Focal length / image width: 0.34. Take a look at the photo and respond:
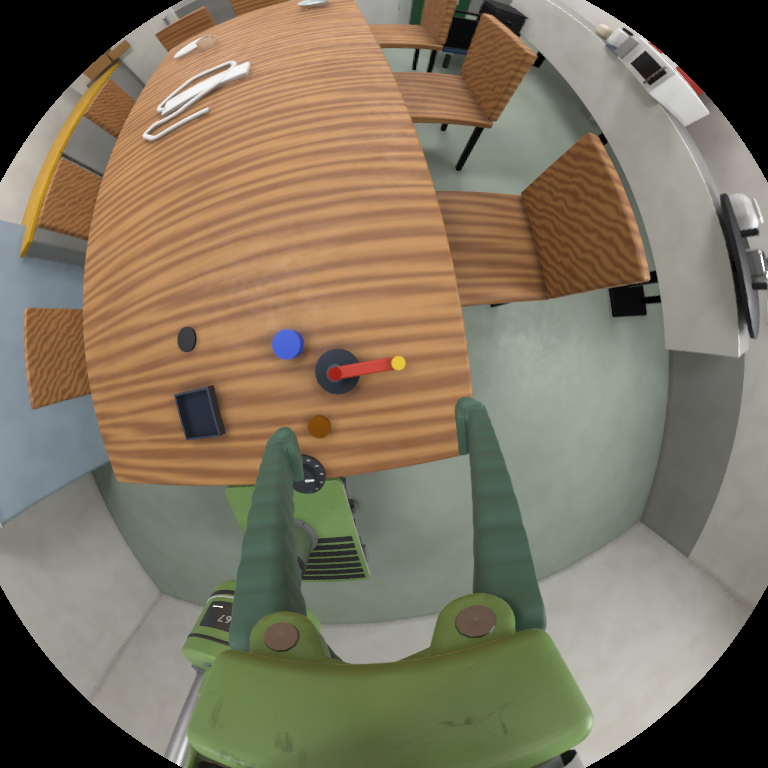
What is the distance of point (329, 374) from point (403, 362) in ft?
0.495

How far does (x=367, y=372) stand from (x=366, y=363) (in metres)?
0.018

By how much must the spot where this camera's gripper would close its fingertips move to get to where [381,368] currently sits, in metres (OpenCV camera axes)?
(0.001, -0.076, 0.297)

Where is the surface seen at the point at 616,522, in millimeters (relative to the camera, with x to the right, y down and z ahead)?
(2430, 1448, 1678)

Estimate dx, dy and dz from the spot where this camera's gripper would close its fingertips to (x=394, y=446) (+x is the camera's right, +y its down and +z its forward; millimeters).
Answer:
(32, 105, 386)

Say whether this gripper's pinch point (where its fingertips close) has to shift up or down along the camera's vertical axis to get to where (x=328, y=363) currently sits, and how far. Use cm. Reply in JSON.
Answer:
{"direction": "up", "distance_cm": 8.9}

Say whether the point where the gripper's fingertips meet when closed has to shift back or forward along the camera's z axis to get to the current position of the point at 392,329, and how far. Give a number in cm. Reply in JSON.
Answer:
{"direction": "forward", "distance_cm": 34.4}

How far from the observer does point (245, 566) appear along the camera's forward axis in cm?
6.6

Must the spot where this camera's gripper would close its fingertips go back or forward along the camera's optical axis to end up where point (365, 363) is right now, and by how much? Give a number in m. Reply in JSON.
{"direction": "forward", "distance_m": 0.294}

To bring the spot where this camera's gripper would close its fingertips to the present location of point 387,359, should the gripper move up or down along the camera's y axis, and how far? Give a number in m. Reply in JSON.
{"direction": "up", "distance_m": 0.094}

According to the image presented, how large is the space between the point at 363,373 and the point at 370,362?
2.6 centimetres

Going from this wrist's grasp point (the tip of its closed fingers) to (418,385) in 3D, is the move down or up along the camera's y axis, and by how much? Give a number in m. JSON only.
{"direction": "up", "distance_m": 0.041}

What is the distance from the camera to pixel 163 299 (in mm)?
529

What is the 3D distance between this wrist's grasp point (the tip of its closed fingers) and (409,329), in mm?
389

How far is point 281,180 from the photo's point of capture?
49.9 cm

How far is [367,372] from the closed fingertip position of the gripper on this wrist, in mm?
306

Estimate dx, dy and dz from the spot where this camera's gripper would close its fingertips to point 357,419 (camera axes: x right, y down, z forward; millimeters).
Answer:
(-55, 38, 372)

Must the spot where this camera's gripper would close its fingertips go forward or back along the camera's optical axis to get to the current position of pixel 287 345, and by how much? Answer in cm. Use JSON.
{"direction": "forward", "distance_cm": 30.5}

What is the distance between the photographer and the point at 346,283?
21.78 inches

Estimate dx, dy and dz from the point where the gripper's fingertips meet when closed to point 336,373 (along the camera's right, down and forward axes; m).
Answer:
(-0.089, -0.066, 0.292)
